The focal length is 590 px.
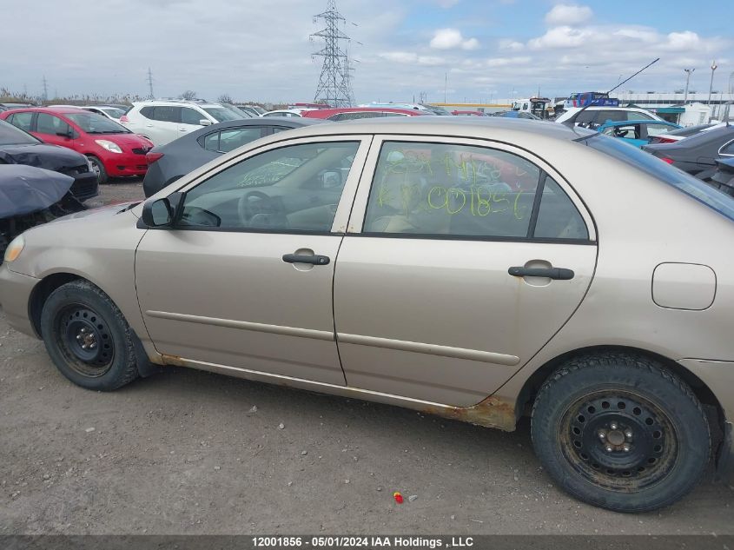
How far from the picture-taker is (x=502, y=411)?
2.75 metres

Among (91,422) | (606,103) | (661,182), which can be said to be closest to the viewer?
(661,182)

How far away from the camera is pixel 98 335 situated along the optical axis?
3.61 metres

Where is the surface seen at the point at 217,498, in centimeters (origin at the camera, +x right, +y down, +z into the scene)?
(-69, 104, 272)

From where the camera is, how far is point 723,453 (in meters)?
2.40

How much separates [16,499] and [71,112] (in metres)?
11.6

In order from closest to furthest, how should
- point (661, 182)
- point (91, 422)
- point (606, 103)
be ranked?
point (661, 182) → point (91, 422) → point (606, 103)

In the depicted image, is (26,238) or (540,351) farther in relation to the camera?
(26,238)

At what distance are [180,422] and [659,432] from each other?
98.0 inches

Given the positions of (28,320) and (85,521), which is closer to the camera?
(85,521)

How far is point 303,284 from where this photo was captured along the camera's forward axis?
289 centimetres

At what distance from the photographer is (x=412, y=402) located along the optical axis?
2918 millimetres

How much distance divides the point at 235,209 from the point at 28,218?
140 inches

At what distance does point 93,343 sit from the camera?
3.66 m

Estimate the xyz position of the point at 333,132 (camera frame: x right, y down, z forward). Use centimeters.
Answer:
(-17, -75, 307)

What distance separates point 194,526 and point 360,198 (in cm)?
166

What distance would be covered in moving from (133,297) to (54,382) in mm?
1020

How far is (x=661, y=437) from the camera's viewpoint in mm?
2463

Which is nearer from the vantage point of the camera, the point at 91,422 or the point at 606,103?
the point at 91,422

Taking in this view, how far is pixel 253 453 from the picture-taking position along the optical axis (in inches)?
121

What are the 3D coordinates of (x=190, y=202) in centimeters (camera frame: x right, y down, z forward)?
(-100, -41, 332)

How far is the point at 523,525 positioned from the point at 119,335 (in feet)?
8.17

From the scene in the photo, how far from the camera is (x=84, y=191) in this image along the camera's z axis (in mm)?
8711
